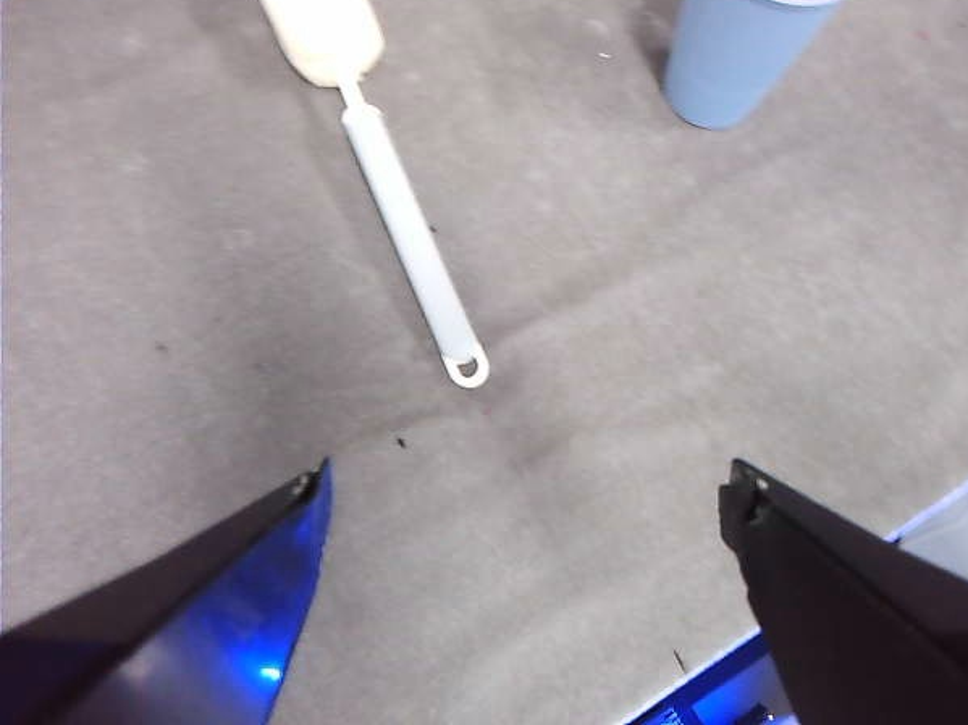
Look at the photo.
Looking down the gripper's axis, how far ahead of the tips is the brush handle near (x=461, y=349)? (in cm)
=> 22.1 cm
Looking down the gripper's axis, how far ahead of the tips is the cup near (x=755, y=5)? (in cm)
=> 27.6 cm
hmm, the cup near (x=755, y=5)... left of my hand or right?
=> right
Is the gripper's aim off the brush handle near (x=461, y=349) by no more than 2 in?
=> no
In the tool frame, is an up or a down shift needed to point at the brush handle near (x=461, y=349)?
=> down
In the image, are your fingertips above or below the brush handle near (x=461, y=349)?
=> below
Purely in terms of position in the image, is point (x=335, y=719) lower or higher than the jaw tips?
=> lower
